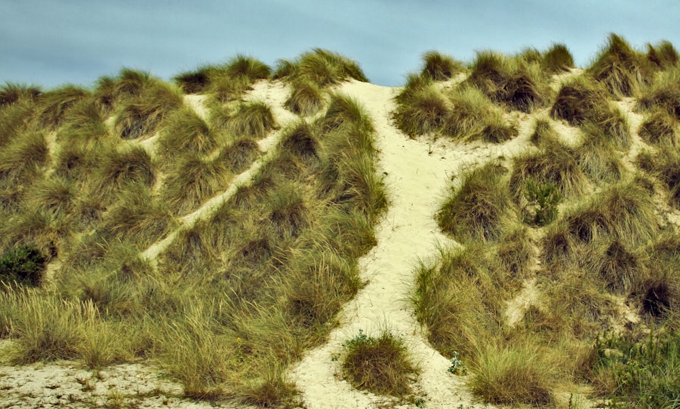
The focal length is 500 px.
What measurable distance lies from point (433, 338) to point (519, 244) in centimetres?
244

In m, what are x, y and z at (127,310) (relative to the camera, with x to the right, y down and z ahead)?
(-3.14, 1.57, 7.34)

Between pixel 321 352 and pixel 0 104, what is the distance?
14061 mm

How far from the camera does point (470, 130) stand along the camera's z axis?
10398 millimetres

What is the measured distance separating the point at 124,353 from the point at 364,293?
3.32 metres

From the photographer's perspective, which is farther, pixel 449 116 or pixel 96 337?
pixel 449 116

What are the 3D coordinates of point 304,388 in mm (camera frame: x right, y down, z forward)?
(-388, 2044, 5500)

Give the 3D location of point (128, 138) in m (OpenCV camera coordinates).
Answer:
(-5.13, -1.61, 12.07)

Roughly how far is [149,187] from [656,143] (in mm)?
10210

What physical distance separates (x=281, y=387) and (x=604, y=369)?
3.55 meters

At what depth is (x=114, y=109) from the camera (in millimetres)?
13000

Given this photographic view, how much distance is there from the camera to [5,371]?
211 inches

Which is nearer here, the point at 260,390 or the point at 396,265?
the point at 260,390

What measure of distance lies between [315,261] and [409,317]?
5.27 feet

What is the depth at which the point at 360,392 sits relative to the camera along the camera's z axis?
5.43 m

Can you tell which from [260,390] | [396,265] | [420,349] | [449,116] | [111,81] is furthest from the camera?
[111,81]

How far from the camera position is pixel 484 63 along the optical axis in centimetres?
1173

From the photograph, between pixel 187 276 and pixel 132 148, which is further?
pixel 132 148

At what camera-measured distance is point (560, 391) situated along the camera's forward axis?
521 cm

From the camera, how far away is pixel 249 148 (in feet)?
36.0

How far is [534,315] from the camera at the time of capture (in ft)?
22.6

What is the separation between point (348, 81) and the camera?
13.4 m

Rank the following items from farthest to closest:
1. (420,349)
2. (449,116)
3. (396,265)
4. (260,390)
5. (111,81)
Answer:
(111,81)
(449,116)
(396,265)
(420,349)
(260,390)
